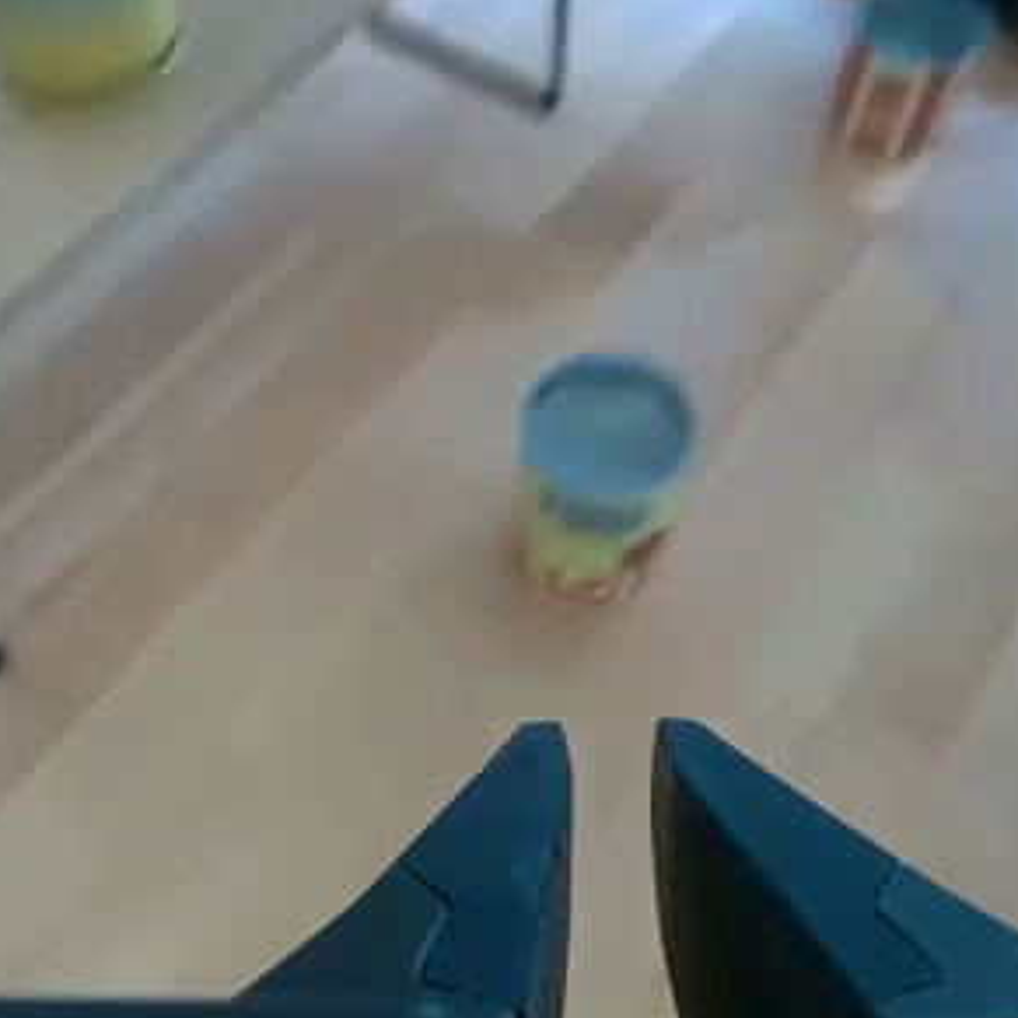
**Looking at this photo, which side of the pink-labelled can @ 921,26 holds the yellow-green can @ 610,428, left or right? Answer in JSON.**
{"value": "left"}

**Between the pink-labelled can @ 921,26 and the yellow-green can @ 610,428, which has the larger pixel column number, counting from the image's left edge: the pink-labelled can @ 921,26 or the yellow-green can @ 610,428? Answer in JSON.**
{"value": "the pink-labelled can"}

